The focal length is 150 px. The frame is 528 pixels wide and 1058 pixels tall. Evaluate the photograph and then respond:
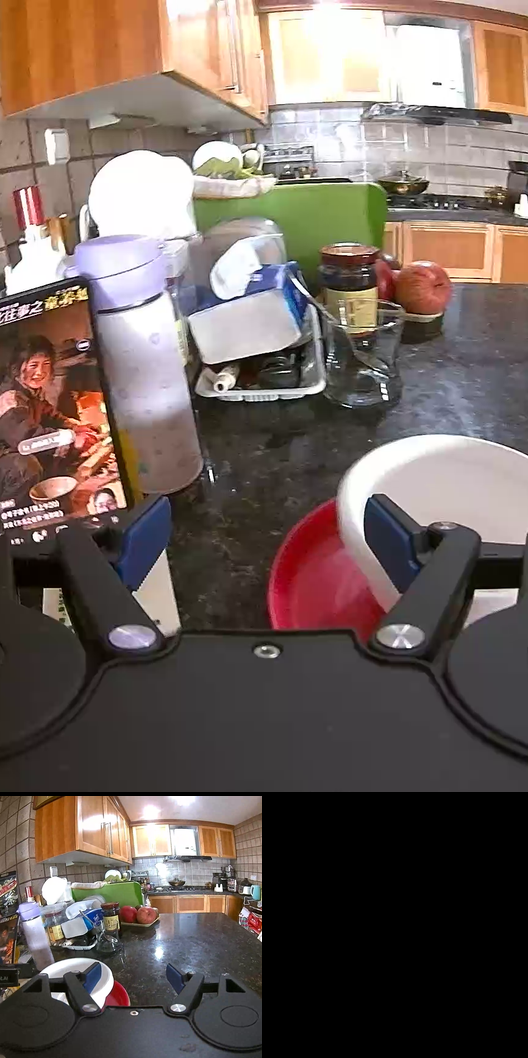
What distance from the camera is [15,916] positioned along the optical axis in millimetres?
289

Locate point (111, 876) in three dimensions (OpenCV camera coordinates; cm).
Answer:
(-25.0, -65.1, 187.5)

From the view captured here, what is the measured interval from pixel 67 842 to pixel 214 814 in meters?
2.402

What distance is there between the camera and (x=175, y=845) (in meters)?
2.378

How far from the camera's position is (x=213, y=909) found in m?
2.396

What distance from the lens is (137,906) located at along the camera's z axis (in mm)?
704

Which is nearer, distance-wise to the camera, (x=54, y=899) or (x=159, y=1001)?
(x=159, y=1001)

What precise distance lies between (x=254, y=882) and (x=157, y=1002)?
8.586ft

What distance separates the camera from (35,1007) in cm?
4.8

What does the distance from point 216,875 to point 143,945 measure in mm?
2913

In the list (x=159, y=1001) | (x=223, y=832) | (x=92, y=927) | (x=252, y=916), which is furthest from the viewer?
(x=223, y=832)

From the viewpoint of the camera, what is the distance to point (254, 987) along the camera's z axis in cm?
21.2

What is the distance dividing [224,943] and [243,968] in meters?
0.134

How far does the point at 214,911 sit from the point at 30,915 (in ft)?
8.976

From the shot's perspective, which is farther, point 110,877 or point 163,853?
point 163,853

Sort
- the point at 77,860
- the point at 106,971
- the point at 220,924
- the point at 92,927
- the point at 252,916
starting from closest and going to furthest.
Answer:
the point at 106,971 < the point at 92,927 < the point at 220,924 < the point at 77,860 < the point at 252,916

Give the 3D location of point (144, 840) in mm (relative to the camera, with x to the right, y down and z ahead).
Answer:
(230, -1571, 2416)

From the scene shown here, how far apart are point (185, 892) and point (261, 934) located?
148.2 centimetres

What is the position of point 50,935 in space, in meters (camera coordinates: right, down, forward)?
(-0.286, 0.029, 0.475)

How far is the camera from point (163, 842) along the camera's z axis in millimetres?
2373

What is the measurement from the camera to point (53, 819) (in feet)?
2.141

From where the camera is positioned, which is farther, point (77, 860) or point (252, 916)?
point (252, 916)

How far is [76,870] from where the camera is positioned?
1.305 m
